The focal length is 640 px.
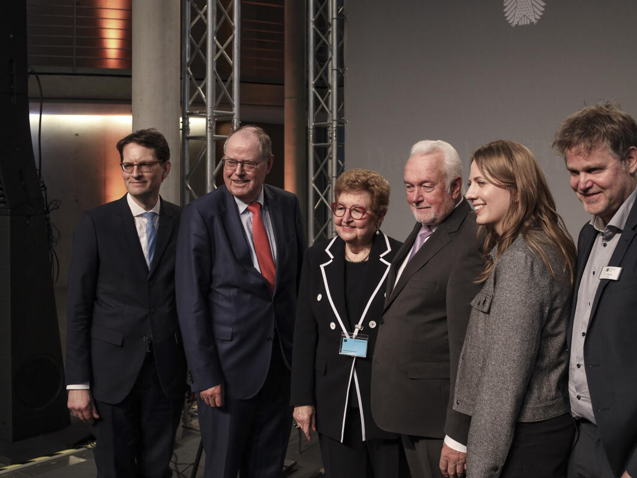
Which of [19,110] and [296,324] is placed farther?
[19,110]

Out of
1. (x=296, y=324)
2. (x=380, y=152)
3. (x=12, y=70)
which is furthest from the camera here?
(x=380, y=152)

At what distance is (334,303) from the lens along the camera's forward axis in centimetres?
223

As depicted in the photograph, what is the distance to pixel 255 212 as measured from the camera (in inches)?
103

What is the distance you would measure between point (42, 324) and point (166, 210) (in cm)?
199

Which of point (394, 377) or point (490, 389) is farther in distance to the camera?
point (394, 377)

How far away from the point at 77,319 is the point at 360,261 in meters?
1.19

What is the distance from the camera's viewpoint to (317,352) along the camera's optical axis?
2283mm

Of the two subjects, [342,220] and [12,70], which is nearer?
[342,220]

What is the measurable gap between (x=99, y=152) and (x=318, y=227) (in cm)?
468

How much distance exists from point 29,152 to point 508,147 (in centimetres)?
349

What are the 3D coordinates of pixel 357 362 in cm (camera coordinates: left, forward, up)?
(-14, 218, -42)

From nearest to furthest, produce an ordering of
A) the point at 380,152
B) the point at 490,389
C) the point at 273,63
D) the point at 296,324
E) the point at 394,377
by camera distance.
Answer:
the point at 490,389, the point at 394,377, the point at 296,324, the point at 380,152, the point at 273,63

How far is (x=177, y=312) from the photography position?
2588mm

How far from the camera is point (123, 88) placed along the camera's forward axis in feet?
34.2

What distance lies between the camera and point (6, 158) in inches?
160

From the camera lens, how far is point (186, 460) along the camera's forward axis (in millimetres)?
3917

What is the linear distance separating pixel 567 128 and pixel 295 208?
145cm

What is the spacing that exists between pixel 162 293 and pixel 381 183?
3.40ft

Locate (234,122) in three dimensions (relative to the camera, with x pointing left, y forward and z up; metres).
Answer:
(0.60, 4.57, 0.83)

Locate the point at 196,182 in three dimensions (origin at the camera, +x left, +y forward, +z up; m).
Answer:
(2.48, 13.04, 1.15)

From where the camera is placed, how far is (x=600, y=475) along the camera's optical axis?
156 cm

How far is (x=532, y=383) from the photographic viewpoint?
1.62m
